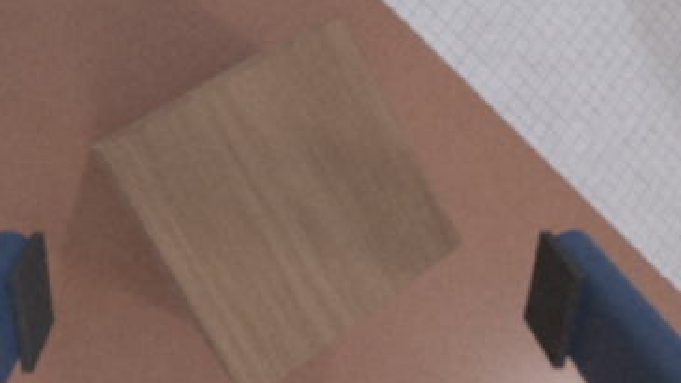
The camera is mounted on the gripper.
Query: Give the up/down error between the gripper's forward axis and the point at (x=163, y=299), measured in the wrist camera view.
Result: 4.0 cm down
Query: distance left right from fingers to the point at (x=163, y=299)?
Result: 3.5 cm left
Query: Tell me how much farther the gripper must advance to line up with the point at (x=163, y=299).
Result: ~4.4 cm
